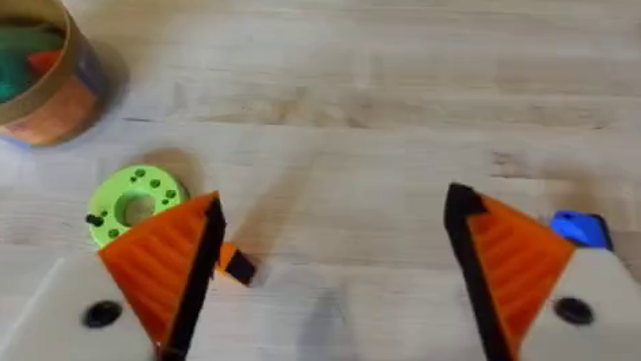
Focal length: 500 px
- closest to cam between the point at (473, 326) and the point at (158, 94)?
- The point at (473, 326).
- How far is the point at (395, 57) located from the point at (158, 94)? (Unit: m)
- About 0.255 m.
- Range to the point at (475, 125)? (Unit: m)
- About 0.497 m.
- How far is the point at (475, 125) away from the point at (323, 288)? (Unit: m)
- About 0.221 m.
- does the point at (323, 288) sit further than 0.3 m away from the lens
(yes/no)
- Yes.
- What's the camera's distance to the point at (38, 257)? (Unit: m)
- About 0.469 m.
